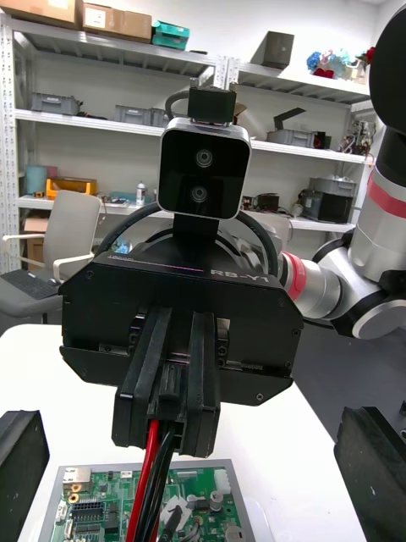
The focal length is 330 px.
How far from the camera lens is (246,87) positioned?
2.660 meters

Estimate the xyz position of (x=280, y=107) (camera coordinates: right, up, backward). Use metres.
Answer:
(0.672, 1.356, -2.764)

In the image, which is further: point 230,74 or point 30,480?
point 230,74

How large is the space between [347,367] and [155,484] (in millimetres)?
2440

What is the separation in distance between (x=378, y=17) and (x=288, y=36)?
4.060 feet

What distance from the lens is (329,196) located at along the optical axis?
9.142 ft

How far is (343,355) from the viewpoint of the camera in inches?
94.10

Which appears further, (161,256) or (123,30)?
(123,30)

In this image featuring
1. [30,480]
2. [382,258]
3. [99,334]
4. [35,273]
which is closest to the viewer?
[30,480]

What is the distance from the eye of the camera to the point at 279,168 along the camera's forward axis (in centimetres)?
300.3

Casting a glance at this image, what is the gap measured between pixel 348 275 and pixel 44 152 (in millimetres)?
2708

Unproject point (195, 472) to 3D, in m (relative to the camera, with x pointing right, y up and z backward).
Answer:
(-0.005, -0.224, -0.363)

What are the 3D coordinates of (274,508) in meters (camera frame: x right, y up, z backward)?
(0.111, -0.358, -0.491)

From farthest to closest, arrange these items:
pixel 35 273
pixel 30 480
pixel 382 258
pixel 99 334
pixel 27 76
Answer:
pixel 27 76 > pixel 35 273 > pixel 382 258 > pixel 99 334 > pixel 30 480

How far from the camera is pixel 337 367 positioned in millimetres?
2215

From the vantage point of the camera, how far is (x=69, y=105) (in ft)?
7.107

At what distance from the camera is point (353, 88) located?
249.8cm

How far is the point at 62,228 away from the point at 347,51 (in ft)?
8.081

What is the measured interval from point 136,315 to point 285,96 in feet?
10.061

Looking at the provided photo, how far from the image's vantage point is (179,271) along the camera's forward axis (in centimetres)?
15.7

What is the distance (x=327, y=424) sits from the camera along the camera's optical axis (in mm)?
1685

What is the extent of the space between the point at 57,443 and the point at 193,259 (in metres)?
0.532

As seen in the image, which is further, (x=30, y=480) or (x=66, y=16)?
(x=66, y=16)
